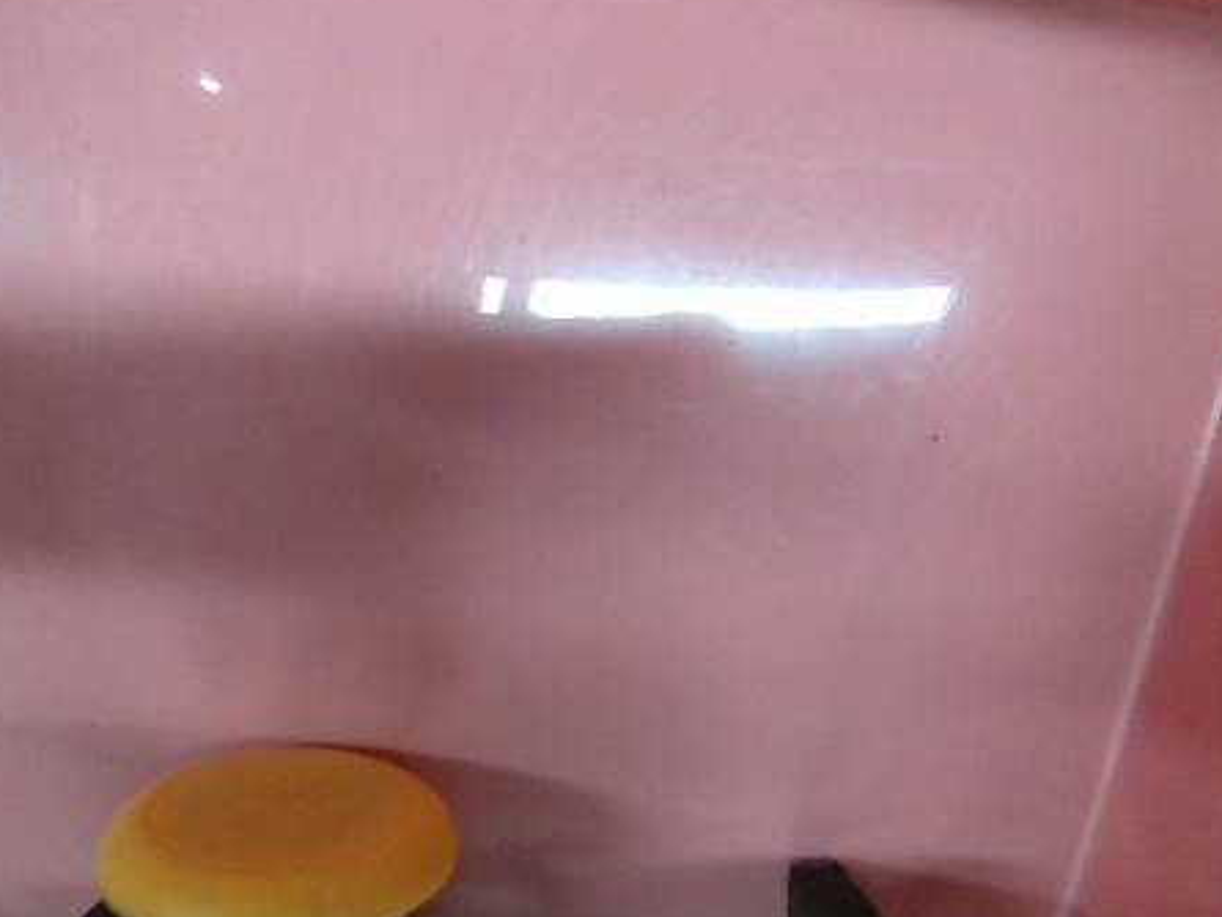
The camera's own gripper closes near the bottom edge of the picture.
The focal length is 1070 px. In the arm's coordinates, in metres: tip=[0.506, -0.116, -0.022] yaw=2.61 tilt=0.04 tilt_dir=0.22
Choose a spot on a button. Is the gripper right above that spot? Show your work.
Button: pixel (281, 855)
Where the gripper would land: (488, 877)
Offset right in the image ≈ -0.019 m
Offset up in the image ≈ 0.025 m
Image right, in the arm's axes = (cos(yaw), sin(yaw)) = (cos(2.61), sin(2.61)) = (-0.862, 0.507)
Image up, in the arm's axes = (-sin(yaw), cos(yaw)) = (-0.507, -0.862)
Move = offset right × image right + offset up × image up = -0.019 × (-0.862, 0.507) + 0.025 × (-0.507, -0.862) = (0.004, -0.031) m
Goal = tip + move = (0.506, -0.116) + (0.004, -0.031) = (0.510, -0.147) m
Length of the move = √(0.004² + (-0.031)²) = 0.031 m
Lined up (within 0.02 m)? 0.031 ≥ 0.02, so no
